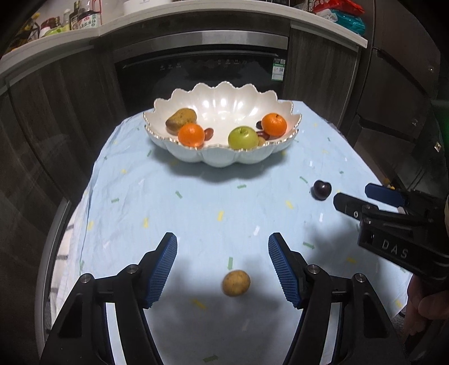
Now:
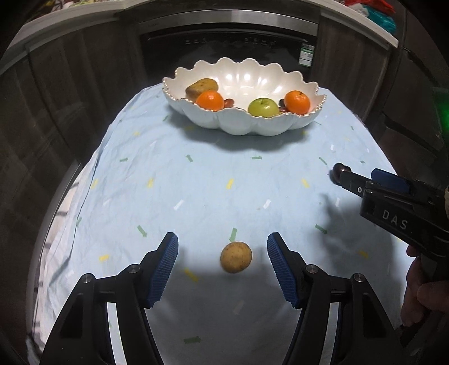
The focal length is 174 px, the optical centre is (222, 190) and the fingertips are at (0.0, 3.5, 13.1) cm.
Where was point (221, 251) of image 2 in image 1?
[222, 280]
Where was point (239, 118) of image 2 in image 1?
[222, 154]
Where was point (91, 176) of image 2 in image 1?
[86, 218]
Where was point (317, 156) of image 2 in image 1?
[298, 176]
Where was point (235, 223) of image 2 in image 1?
[230, 252]
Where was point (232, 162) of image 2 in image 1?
[219, 193]
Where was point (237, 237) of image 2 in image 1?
[234, 266]
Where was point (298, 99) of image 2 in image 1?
[275, 122]
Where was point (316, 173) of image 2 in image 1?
[299, 193]
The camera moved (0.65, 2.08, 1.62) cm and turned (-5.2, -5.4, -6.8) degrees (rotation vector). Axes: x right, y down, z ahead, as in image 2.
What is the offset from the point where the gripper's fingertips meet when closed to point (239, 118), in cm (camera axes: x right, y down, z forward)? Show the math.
In image 1: (222, 154)
Lens distortion: too large to triangulate
Estimated depth ~ 18.2 cm
Right of the camera ~ 1.9 cm
Down from the camera ~ -8.1 cm
Offset = (right, down, depth) - fingertips = (1.9, -8.1, 18.2) - (0.0, 3.5, 13.1) = (1.9, -11.6, 5.1) cm
Between the fingers? no
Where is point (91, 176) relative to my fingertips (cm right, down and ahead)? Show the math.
In image 1: (86, 218)
Lens distortion: too large to triangulate
Estimated depth ~ 20.3 cm
Right of the camera ~ -19.4 cm
Down from the camera ~ -2.0 cm
Offset = (right, down, depth) - fingertips = (-19.4, -2.0, 20.3) - (0.0, 3.5, 13.1) = (-19.4, -5.5, 7.2) cm
Between the fingers? no
